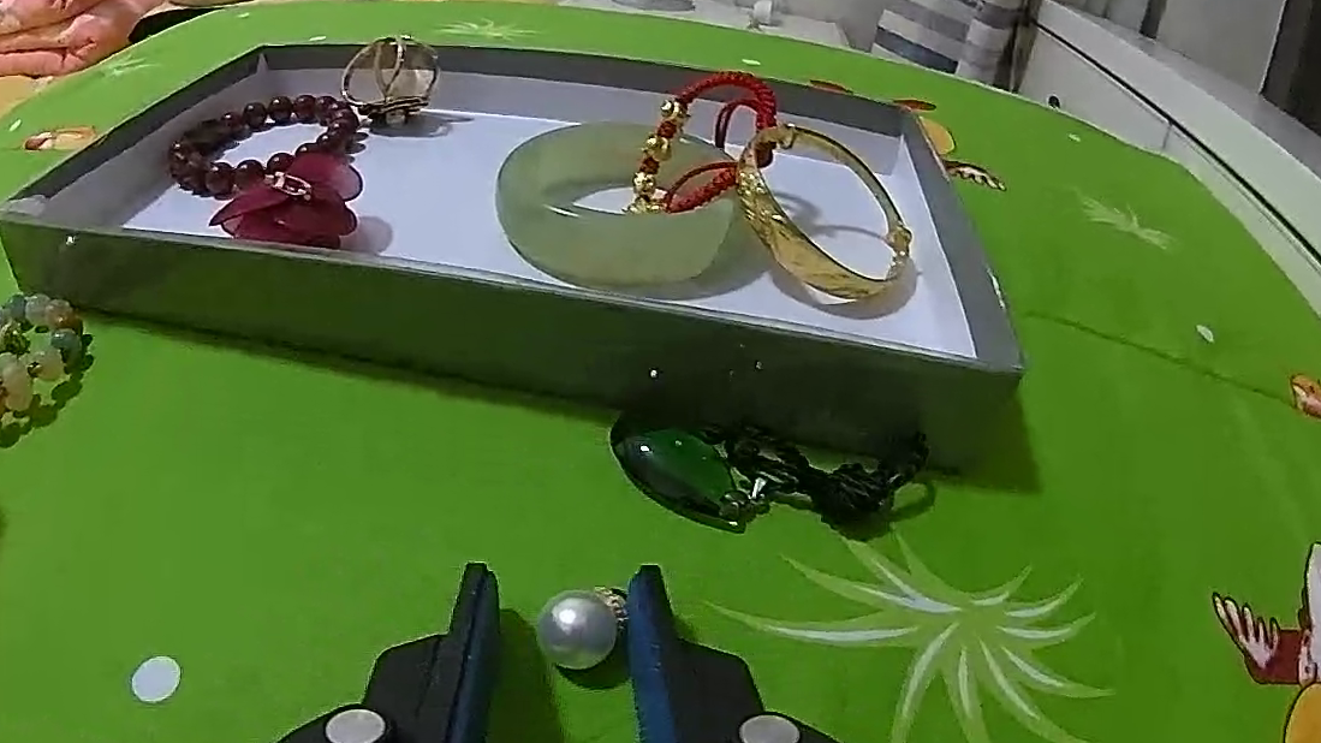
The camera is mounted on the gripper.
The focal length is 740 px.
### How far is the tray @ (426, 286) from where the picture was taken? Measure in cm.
The tray @ (426, 286) has a depth from the camera of 15.7 cm.

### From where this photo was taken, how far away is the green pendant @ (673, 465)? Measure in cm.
From the viewpoint of this photo, the green pendant @ (673, 465) is 15.3 cm away.

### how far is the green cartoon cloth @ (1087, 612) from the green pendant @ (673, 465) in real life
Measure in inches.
The straight-line distance between the green pendant @ (673, 465) and the green cartoon cloth @ (1087, 612) is 3.9 in.

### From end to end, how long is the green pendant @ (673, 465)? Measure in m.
The longest visible dimension of the green pendant @ (673, 465) is 0.029 m.

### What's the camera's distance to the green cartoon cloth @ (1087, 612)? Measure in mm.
Looking through the camera, the green cartoon cloth @ (1087, 612) is about 129 mm away.

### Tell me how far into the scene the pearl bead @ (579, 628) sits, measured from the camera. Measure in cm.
The pearl bead @ (579, 628) has a depth from the camera of 11.9 cm.

